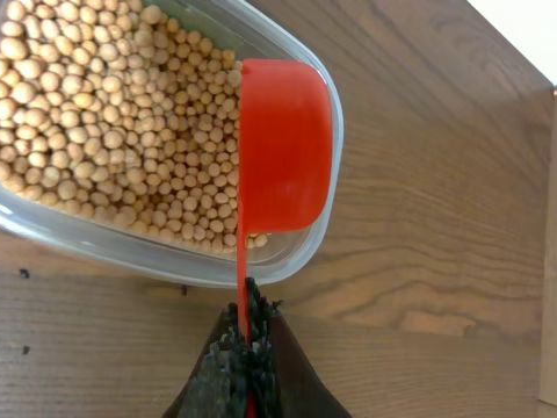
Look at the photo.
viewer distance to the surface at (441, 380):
0.37 metres
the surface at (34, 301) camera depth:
0.17 metres
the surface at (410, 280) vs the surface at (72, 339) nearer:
the surface at (72, 339)
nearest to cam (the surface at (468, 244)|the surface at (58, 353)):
the surface at (58, 353)
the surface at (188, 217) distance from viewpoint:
0.17 metres
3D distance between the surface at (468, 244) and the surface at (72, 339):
0.38 metres
